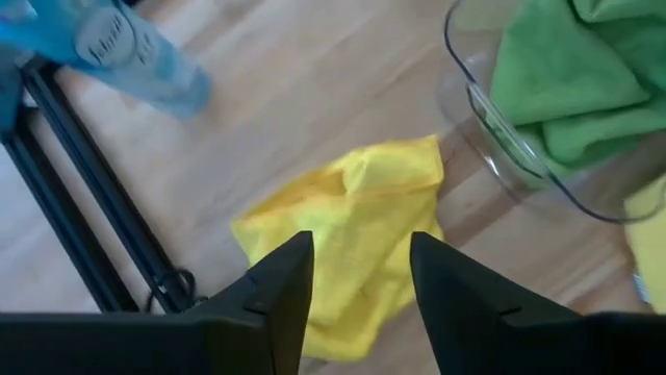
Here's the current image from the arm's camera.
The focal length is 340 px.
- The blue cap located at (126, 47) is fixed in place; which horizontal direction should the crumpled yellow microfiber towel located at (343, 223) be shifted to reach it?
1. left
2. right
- 1
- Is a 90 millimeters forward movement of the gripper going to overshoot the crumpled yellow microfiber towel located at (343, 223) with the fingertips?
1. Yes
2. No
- 2
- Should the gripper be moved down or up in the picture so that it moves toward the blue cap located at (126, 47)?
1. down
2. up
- 2
